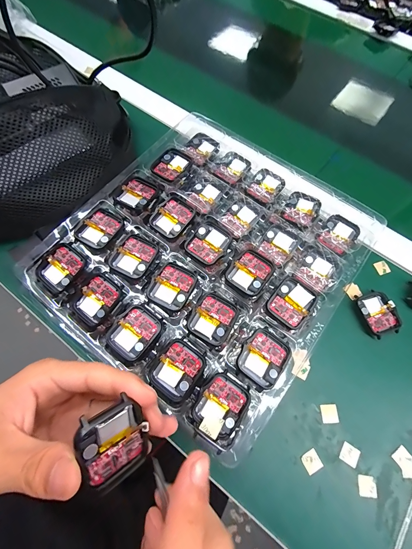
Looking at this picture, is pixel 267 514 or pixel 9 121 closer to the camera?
pixel 267 514

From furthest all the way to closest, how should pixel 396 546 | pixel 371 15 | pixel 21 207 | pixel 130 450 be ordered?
pixel 371 15
pixel 21 207
pixel 396 546
pixel 130 450

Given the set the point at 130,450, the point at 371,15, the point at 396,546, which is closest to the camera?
the point at 130,450

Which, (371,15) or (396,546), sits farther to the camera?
(371,15)

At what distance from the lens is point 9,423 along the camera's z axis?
0.149 meters

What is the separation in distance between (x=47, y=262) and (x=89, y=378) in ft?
0.473

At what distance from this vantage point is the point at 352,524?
21.4cm

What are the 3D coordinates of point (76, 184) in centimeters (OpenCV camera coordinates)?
(-15.1, -10.5, 29.7)

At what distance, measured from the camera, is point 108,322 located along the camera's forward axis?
23.2cm

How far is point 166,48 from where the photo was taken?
107.5 cm

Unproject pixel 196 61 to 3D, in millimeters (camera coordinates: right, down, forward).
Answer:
(-46, -993, 1194)

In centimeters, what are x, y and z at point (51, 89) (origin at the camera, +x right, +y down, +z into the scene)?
(-15.4, -18.4, 25.5)

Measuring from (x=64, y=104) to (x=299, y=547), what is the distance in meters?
0.458

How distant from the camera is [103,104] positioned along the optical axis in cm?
31.1

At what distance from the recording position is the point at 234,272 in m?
0.252

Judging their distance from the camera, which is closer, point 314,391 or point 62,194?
point 314,391

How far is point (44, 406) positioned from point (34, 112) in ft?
0.859

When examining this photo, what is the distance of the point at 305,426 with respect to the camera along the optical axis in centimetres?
23.9

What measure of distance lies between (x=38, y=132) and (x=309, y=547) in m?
0.447

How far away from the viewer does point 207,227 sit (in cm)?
26.3

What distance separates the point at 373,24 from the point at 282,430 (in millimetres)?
719

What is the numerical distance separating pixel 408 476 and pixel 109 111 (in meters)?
0.491

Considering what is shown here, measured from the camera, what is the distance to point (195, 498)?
11.1 cm
